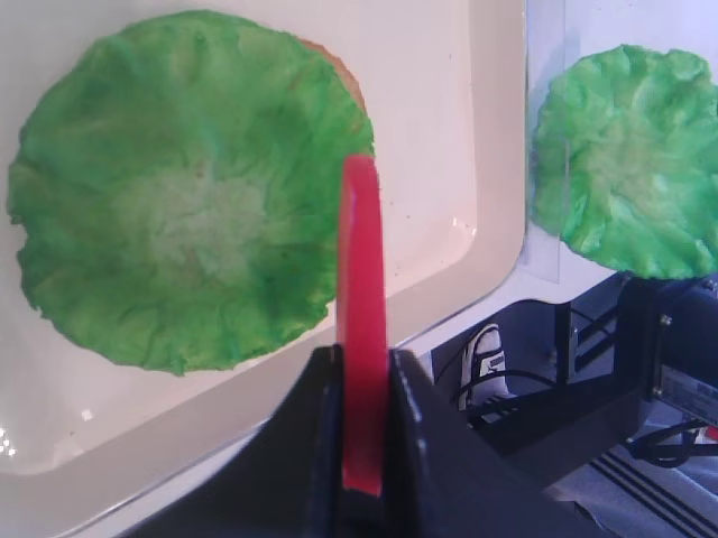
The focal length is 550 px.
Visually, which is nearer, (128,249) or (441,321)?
(128,249)

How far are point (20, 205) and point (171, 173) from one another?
0.040 m

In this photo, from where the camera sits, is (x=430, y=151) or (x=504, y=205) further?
(x=504, y=205)

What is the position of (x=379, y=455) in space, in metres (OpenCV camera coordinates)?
(0.004, 0.039, 0.103)

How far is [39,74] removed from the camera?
16.1 centimetres

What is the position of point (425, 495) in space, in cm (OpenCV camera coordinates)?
(0.8, 3.1, 6.8)

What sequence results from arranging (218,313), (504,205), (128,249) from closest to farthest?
(128,249) < (218,313) < (504,205)

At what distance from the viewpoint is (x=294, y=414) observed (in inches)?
3.45

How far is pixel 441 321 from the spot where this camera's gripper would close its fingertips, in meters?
0.146

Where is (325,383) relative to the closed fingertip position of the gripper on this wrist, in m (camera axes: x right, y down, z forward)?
(-0.007, -0.003, -0.023)

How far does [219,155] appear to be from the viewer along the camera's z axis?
17.6 centimetres

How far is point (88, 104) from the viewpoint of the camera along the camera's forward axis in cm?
15.0

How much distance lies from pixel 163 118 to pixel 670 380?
18.18 inches

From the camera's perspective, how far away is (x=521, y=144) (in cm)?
26.0

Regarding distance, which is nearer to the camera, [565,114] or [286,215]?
[286,215]

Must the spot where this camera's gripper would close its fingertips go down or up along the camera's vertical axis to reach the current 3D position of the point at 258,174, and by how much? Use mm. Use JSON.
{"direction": "up", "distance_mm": 52}

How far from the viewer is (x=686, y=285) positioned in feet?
1.446

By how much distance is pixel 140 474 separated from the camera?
196mm

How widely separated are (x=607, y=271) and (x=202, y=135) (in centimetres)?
31.9

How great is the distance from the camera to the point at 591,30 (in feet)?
1.005

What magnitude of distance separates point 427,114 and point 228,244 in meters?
0.115

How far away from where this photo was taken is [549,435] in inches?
17.80

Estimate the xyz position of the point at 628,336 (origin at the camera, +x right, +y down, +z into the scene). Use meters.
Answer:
(0.223, 0.077, 0.459)

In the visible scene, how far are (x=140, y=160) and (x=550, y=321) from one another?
6.254ft

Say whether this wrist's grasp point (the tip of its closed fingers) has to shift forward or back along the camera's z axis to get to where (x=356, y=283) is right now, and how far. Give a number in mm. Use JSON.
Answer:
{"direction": "back", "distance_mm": 17}

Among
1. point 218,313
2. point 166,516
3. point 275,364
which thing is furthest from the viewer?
point 275,364

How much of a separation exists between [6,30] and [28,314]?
85 mm
